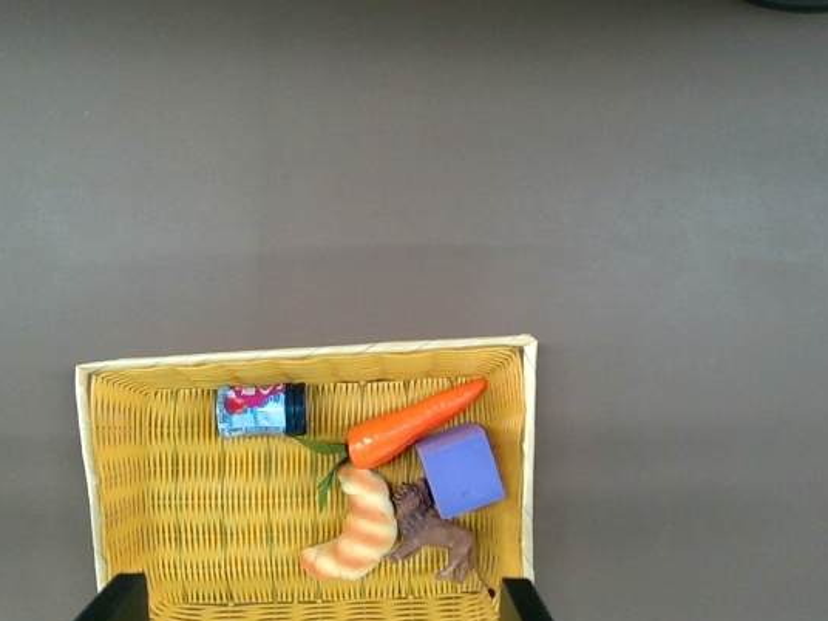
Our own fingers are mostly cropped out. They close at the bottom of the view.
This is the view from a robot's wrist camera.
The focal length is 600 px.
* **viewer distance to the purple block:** 0.53 m.
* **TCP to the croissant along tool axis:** 0.37 m.
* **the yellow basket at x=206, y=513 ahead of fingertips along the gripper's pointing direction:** 0.40 m.
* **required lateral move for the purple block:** Right.
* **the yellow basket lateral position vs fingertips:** Left 0.14 m.
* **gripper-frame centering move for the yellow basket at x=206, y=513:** Left 0.14 m / down 0.12 m.
